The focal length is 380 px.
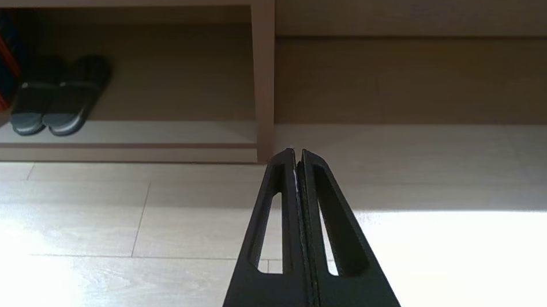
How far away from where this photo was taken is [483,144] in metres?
0.969

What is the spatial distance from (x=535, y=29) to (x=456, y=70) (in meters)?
0.325

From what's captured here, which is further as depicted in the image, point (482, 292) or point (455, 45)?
point (455, 45)

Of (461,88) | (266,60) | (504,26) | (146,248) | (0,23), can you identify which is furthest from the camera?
(504,26)

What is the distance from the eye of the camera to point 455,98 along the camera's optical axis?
42.17 inches

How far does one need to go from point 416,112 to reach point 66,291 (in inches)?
37.35

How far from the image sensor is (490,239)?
80.1 cm

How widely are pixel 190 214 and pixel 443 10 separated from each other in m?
0.970

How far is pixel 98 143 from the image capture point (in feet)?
2.881

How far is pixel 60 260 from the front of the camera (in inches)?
30.29

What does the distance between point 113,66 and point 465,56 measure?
1.048 m

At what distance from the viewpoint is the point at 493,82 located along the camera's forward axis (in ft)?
3.644

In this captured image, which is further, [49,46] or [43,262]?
[49,46]

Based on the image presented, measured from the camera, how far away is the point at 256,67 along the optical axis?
71.3 cm

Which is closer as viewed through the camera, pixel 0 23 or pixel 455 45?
pixel 0 23

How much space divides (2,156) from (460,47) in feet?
4.418

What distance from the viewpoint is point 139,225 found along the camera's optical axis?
82.5 centimetres

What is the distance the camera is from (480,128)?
1.003 metres

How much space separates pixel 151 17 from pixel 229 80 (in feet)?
1.227

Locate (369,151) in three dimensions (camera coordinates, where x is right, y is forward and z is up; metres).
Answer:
(0.240, 0.955, 0.005)

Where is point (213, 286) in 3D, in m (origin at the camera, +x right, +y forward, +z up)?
(-0.122, 0.737, -0.269)

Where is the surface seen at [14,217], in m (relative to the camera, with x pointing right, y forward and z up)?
(-0.598, 0.833, -0.147)

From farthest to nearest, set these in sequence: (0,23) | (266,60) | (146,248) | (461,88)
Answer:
(461,88), (0,23), (146,248), (266,60)
